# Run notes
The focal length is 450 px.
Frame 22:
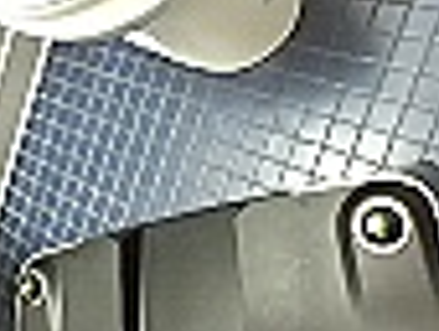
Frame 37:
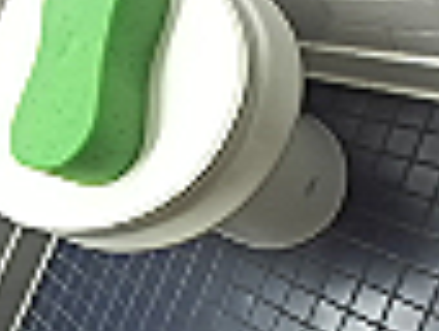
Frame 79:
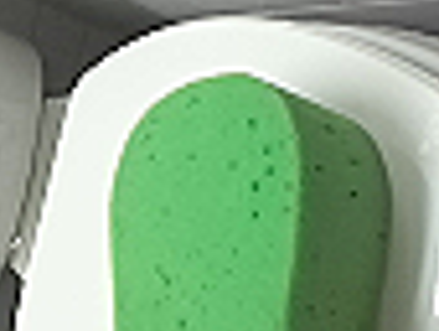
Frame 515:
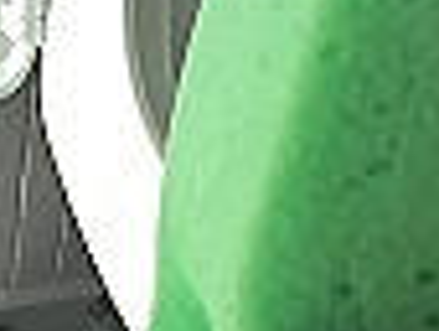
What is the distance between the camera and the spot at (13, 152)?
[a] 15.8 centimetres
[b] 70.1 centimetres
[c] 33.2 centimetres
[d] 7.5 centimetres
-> b
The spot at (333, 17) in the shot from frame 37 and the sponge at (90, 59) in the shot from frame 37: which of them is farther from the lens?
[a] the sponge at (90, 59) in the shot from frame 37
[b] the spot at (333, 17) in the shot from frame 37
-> b
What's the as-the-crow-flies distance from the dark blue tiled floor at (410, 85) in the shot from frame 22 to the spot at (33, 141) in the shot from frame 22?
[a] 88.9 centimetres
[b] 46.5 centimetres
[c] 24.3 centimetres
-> a
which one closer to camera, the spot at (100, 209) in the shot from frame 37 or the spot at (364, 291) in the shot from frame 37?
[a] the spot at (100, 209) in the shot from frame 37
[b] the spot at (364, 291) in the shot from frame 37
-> a
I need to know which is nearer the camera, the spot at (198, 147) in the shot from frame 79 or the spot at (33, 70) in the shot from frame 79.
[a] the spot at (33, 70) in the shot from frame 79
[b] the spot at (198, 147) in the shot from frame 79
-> b
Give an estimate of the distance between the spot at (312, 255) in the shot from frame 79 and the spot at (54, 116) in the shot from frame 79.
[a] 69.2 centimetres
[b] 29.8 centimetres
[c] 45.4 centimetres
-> c
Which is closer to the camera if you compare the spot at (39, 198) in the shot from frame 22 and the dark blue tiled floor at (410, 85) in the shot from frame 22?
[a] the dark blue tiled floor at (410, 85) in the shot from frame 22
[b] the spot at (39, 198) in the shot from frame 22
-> a
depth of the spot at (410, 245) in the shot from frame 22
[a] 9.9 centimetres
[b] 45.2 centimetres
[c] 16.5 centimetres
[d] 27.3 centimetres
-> b
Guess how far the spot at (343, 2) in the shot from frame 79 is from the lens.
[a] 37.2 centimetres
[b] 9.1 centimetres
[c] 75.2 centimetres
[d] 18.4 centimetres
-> a
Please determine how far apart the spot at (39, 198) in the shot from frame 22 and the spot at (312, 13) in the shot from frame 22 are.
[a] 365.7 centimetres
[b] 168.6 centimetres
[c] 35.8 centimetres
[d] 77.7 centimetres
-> d
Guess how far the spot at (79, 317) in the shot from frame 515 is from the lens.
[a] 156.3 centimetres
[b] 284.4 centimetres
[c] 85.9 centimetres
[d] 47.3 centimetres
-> c
